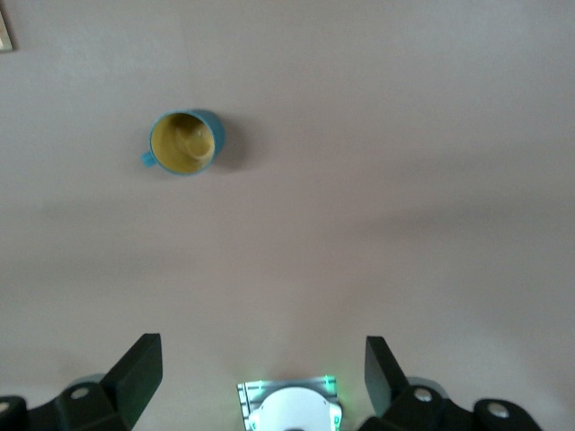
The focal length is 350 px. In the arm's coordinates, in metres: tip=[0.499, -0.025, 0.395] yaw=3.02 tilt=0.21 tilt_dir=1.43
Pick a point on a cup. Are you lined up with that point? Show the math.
Cup: pixel (189, 136)
Spot straight below the gripper: (280, 173)
Gap right in the image ≈ -0.136 m
Gap up in the image ≈ 0.058 m
Image right, in the arm's axes = (cos(yaw), sin(yaw)) = (cos(3.02), sin(3.02)) = (-0.993, 0.121)
Image up, in the arm's axes = (-sin(yaw), cos(yaw)) = (-0.121, -0.993)
Move = gap right × image right + gap up × image up = -0.136 × (-0.993, 0.121) + 0.058 × (-0.121, -0.993) = (0.128, -0.074) m
Goal = tip + move = (0.499, -0.025) + (0.128, -0.074) = (0.627, -0.099) m
Length of the move = √(0.128² + (-0.074)²) = 0.148 m
Lined up (within 0.02 m)? 0.148 ≥ 0.02, so no
